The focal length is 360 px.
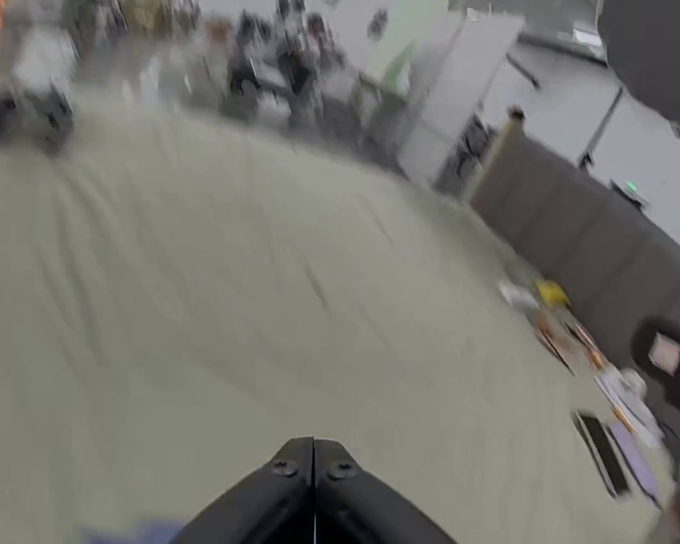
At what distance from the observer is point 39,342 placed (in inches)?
8.92

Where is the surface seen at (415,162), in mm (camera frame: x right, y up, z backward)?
(707, 1022, -3255)

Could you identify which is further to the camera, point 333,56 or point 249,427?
point 333,56

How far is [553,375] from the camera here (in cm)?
57.4

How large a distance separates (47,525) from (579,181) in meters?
1.264

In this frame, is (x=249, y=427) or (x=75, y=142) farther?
(x=75, y=142)

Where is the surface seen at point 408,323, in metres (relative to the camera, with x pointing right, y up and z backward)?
(0.096, -0.072, -0.502)

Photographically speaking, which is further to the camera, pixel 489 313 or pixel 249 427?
pixel 489 313

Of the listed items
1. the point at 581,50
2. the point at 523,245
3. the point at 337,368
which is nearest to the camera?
the point at 337,368

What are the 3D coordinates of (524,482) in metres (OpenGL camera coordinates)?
(0.219, -0.241, -0.341)

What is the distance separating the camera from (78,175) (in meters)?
0.430

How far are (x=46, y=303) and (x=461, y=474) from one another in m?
0.435

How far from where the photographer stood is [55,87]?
0.447m

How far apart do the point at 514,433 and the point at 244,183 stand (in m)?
0.595

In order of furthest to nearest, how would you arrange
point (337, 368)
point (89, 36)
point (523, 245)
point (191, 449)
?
point (89, 36), point (523, 245), point (337, 368), point (191, 449)

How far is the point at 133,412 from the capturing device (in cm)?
23.0

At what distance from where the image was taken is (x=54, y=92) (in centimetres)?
45.0

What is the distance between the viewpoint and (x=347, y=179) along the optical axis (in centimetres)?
92.2

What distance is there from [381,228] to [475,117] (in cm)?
246.5

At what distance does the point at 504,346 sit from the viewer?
1.881 feet

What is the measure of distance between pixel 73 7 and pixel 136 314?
248.93 inches

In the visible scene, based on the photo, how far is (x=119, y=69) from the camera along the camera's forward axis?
115.07 inches

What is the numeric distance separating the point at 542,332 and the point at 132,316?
2.456 feet
